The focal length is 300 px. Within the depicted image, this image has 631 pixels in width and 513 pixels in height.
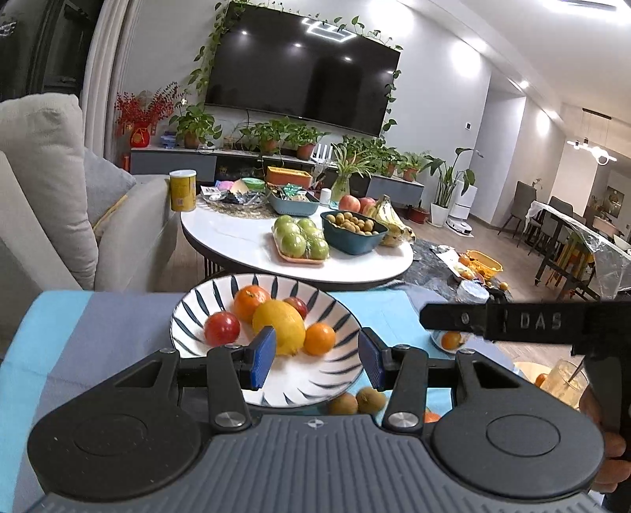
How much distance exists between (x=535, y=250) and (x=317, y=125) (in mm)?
3734

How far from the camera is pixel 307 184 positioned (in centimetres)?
122.9

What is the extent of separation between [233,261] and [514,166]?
4699mm

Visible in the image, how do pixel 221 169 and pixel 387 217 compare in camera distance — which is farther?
pixel 221 169

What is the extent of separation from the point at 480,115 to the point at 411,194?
1681mm

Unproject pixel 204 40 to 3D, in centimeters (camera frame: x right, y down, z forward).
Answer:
(-88.1, -178.5, 173.4)

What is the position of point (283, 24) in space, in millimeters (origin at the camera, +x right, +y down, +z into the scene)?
(-262, -1998, 1852)

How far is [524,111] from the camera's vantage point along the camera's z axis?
326.5cm

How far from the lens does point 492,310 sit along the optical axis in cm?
11.8

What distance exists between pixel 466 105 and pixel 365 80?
4.960 feet

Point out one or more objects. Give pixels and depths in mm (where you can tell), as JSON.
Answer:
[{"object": "lemon", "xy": [278, 326]}, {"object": "blue cloth", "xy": [98, 336], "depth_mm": 228}]

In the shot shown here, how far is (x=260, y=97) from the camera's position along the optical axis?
214.2 cm

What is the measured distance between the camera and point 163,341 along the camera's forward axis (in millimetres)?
253

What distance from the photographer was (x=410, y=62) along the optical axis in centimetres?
239.3

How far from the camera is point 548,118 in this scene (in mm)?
3515

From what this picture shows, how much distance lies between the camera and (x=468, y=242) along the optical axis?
2.960m

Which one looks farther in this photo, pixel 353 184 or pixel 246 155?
pixel 353 184

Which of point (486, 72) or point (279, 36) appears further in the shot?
point (486, 72)
